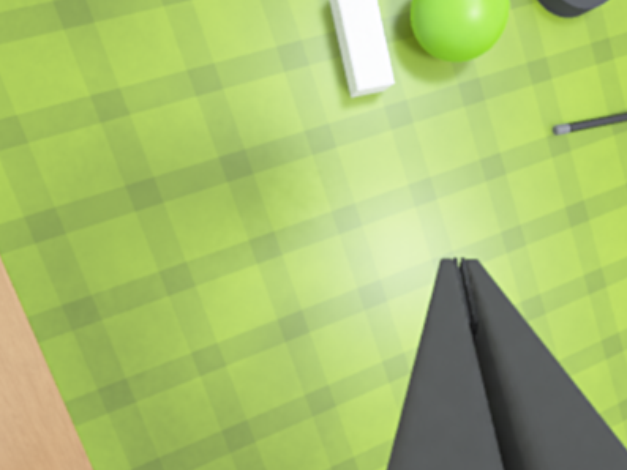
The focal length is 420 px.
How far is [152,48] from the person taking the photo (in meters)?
0.247

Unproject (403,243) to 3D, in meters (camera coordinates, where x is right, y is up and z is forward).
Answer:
(0.060, -0.005, 0.275)

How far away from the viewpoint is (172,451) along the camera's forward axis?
28.8cm

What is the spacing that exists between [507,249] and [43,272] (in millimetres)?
281

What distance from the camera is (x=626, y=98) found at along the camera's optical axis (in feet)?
0.871

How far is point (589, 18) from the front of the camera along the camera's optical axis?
25.4 centimetres

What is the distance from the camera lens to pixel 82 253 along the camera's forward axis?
0.870 ft

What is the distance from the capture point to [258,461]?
29.3 cm

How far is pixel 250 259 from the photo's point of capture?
0.889ft

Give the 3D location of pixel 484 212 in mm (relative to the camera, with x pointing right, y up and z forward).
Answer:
(117, 15, 274)

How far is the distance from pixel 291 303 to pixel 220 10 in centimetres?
18.1

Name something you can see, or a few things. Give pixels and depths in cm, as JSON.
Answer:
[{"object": "pencil", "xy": [613, 119], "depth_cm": 26.1}, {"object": "block", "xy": [360, 35], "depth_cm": 22.3}, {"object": "ball", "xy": [460, 10], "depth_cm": 19.9}]

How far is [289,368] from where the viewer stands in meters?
0.284
